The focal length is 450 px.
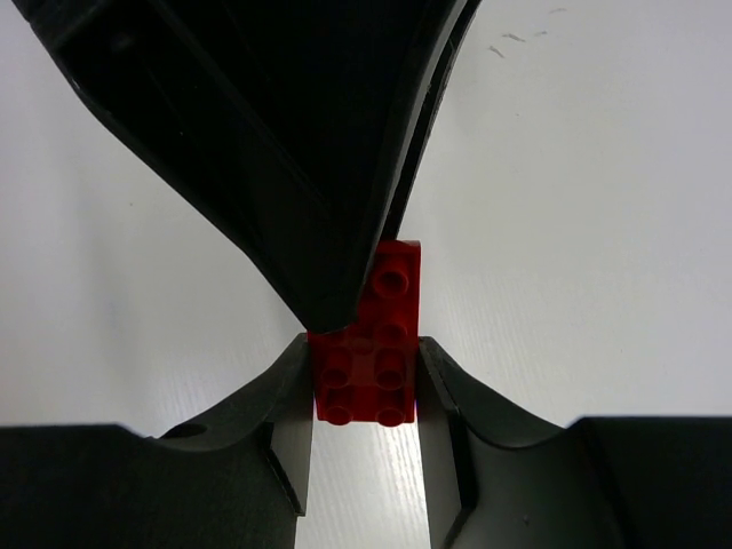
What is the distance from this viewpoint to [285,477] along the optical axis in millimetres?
85

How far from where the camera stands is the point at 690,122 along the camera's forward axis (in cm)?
33.3

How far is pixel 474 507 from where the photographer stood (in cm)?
6.5

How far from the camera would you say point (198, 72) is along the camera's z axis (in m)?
0.076

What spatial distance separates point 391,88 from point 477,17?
12.39 inches

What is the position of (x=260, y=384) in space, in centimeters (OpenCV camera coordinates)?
(-2.5, 2.3, 9.9)

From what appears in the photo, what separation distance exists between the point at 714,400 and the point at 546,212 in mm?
188

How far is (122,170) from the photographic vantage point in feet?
1.051

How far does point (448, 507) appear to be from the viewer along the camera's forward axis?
3.30 inches

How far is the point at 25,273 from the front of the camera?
317 millimetres

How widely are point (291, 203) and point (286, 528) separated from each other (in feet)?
0.209

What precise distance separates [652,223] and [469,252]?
0.139m

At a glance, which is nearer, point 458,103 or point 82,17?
point 82,17

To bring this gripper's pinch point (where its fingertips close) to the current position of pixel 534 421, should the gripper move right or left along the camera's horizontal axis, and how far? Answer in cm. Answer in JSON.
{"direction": "right", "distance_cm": 3.1}

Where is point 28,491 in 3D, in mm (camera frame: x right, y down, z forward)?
(-24, 15, 31)

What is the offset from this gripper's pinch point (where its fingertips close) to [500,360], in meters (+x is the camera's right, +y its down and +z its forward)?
(0.094, 0.037, 0.176)

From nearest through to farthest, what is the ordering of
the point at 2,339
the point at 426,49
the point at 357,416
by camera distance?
the point at 426,49
the point at 357,416
the point at 2,339

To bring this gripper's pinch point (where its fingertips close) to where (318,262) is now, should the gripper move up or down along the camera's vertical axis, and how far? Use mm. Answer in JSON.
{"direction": "up", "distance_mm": 25}

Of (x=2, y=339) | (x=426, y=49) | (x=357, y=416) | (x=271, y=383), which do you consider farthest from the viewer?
(x=2, y=339)

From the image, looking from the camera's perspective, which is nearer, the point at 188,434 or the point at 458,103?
the point at 188,434

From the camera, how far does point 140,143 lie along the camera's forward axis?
0.265ft

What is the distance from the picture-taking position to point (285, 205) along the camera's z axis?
0.293 feet

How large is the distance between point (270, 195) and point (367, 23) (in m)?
0.036

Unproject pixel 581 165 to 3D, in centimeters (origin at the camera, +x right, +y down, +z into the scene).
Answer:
(15.3, -8.5, 33.0)

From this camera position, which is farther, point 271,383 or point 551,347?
point 551,347

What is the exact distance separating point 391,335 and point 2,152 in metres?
0.349

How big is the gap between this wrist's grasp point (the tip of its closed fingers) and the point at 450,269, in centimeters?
18.8
